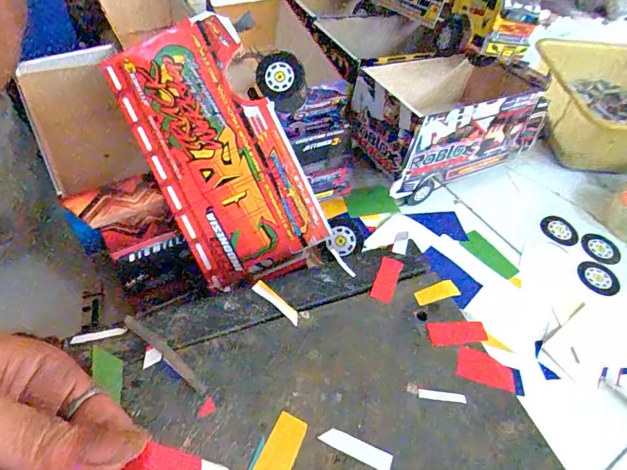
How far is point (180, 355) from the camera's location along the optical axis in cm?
29.3

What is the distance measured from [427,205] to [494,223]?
10.4 centimetres

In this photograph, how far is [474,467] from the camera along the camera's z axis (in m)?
0.267

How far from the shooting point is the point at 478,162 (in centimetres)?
64.5

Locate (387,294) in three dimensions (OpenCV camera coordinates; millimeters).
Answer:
(58, 47, 339)

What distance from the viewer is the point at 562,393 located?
0.502 metres

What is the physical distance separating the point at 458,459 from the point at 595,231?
534mm

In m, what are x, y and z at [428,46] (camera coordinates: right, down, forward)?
(0.183, -0.301, 0.680)

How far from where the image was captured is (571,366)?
524mm

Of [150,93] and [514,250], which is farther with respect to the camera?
[514,250]

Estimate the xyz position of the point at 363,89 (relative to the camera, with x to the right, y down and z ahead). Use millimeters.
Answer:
(66, -194, 568)

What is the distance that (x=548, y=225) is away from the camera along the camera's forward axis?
66.2cm

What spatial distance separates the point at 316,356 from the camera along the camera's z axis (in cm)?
30.3

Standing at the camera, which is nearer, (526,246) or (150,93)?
(150,93)

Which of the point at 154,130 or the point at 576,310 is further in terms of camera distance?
the point at 576,310

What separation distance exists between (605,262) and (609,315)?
95mm

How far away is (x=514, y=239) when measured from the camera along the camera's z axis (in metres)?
0.647

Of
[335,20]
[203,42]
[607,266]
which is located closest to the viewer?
[203,42]

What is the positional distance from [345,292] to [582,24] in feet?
3.923

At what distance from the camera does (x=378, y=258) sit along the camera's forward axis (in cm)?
35.8

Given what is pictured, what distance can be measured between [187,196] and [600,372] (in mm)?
518

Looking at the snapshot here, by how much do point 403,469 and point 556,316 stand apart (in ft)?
1.317

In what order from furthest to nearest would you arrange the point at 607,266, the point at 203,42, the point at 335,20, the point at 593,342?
the point at 335,20 > the point at 607,266 > the point at 593,342 > the point at 203,42
